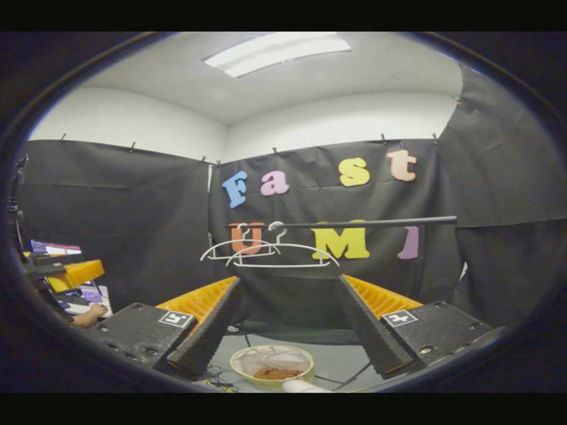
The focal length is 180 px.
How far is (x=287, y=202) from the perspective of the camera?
3.725 feet

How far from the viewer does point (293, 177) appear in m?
1.123

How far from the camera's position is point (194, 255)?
1140mm

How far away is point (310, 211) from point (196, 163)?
945 mm

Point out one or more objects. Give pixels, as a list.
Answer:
- laundry hamper (243, 369)
- black rail (370, 223)
- brown-orange garment (274, 373)

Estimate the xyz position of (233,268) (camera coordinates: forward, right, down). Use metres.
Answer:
(1.228, -0.377, 0.466)

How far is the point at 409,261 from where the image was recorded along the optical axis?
772mm

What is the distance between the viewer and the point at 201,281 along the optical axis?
3.775 ft

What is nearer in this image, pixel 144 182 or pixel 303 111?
pixel 144 182

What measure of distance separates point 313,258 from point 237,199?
677 mm

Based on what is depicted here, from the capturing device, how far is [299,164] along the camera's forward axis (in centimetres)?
111.6

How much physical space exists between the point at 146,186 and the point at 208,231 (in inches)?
24.63

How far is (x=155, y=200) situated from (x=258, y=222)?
800mm

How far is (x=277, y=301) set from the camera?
1167 millimetres

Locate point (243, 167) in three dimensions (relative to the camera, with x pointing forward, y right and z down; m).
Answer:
(1.216, -0.286, -0.368)

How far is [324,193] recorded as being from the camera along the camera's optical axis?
1.035 meters
